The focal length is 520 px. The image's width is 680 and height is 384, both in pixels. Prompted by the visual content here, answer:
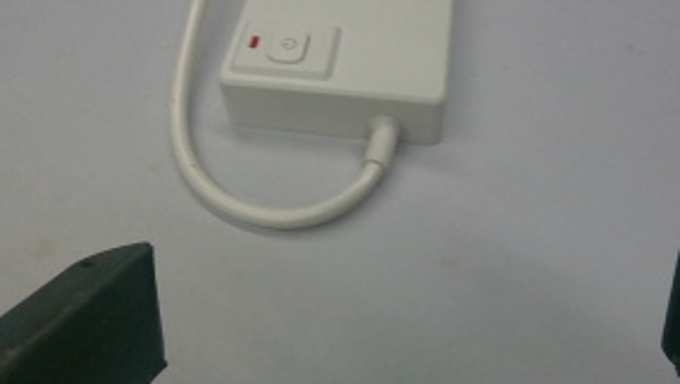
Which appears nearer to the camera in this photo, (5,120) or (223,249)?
(223,249)

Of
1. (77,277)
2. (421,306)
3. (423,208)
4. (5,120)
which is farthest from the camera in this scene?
(5,120)

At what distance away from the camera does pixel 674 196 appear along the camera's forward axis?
190 mm

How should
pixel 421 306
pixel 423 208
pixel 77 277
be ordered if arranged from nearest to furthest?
pixel 77 277, pixel 421 306, pixel 423 208

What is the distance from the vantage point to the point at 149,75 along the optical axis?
0.235 m

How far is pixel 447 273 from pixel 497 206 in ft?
0.112

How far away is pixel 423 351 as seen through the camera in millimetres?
162

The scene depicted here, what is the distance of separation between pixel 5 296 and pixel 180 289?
59 millimetres

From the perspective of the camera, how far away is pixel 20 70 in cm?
23.9

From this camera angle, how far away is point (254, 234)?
7.39 inches

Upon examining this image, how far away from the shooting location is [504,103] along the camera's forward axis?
0.217 m

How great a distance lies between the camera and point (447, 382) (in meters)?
0.157

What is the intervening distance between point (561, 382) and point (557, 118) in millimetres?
108

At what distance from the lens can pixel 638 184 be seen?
7.60 inches

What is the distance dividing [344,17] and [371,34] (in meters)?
0.014

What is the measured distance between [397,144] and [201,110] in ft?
0.272

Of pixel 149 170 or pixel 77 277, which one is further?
pixel 149 170

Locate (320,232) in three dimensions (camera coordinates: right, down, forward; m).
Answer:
(-0.007, 0.015, 0.187)

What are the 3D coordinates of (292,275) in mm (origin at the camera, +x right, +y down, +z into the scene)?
(-16, 29, 179)

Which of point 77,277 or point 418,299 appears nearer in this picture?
point 77,277

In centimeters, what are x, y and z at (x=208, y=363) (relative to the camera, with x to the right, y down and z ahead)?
(-4.2, 5.5, 16.3)

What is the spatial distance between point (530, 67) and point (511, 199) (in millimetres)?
70

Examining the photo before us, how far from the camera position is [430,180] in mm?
198
